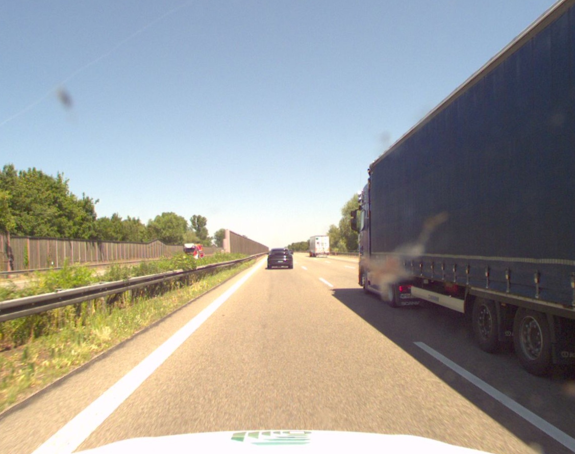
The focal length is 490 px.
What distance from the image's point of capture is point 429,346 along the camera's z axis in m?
7.65

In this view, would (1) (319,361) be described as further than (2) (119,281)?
No

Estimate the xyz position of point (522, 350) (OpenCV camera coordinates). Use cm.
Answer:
(293, 154, 631)

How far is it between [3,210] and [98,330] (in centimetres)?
4097

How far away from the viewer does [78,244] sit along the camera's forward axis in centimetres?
5764

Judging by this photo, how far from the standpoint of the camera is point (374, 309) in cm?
1225

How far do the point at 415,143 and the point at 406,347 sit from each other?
4797mm

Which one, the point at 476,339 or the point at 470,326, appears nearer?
the point at 476,339

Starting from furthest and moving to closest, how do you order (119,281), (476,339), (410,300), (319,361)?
(119,281) > (410,300) > (476,339) > (319,361)

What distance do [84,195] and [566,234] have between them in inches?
2535

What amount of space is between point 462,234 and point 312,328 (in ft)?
10.6

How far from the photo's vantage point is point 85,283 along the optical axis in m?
10.8

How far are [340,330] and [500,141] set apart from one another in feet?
14.2

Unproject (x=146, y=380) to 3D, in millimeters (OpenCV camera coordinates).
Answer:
(-1685, 1803, 5727)

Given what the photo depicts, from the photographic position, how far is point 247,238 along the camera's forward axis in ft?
256

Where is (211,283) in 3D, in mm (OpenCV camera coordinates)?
(-3338, 2454, 21370)

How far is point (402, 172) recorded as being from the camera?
11502 mm

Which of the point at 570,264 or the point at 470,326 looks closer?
the point at 570,264

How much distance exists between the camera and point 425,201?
32.4 feet

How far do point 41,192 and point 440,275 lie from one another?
2097 inches

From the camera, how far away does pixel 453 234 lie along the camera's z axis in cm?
834

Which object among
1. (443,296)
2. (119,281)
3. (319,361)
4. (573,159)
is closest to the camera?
(573,159)

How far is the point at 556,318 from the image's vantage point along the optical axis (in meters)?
5.70
